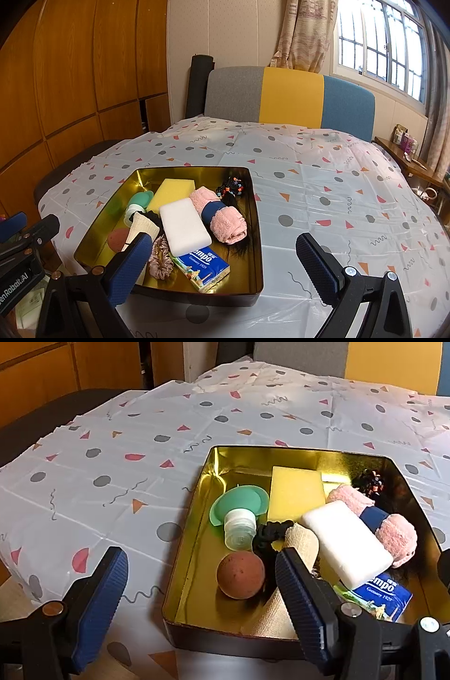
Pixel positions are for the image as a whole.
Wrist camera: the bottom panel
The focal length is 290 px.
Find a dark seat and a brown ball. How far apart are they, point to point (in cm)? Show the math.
Dark seat: pixel (29, 432), depth: about 62.1 cm
Brown ball: pixel (240, 574), depth: about 23.1 cm
Gap in the image plane: about 49.5 cm
Depth gap = 62.1 - 23.1 = 39.0 cm
Straight-line distance = sqrt(gap in the image plane^2 + depth gap^2) = sqrt(49.5^2 + 39.0^2) = 63.0 cm
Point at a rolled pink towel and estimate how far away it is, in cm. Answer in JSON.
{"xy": [391, 521], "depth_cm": 26.1}
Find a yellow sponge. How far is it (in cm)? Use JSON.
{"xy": [295, 491], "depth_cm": 33.7}
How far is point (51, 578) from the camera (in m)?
0.291
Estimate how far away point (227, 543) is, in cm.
30.7
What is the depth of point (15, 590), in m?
0.809
